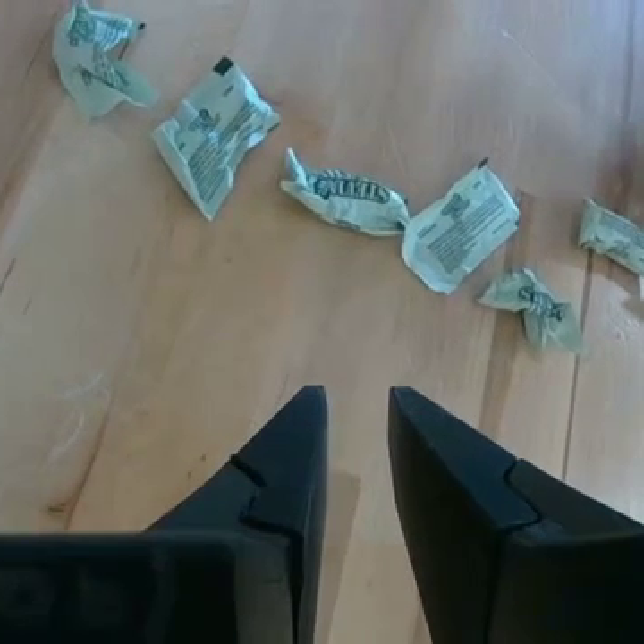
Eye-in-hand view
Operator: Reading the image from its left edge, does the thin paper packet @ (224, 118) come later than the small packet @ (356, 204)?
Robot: no
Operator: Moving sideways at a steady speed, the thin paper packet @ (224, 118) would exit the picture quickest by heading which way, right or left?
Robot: left
